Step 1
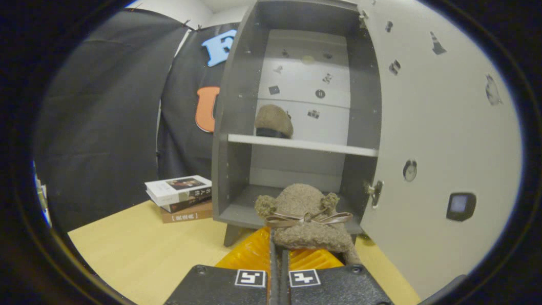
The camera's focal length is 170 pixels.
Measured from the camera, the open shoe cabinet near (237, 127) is four hundred thirty millimetres away.
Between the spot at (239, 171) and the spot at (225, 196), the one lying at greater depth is the spot at (239, 171).
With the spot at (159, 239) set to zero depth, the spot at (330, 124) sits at two hundred thirty-eight millimetres.
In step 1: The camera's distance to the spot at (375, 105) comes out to three hundred thirty millimetres.
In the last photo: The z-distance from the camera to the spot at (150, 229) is three hundred sixty-eight millimetres.
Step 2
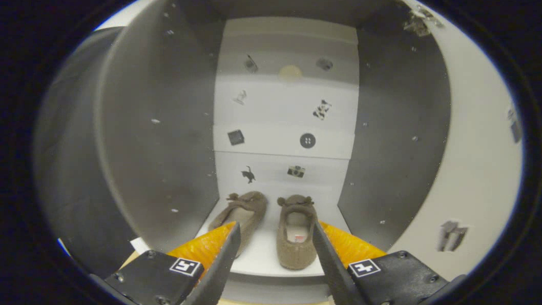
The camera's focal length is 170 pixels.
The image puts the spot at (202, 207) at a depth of three hundred thirty-eight millimetres.
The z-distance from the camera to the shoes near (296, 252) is one hundred ninety-one millimetres.
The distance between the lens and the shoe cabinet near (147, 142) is one hundred seventy-three millimetres.
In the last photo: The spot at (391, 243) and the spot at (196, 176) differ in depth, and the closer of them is the spot at (391, 243).
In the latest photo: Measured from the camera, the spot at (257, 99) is three hundred sixty-two millimetres away.
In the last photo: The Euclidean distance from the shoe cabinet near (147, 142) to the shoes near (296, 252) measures two hundred sixty-nine millimetres.
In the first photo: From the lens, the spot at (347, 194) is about four hundred seventy-nine millimetres away.
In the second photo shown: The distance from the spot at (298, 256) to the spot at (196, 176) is two hundred sixty millimetres.
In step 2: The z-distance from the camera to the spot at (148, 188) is one hundred seventy-five millimetres.
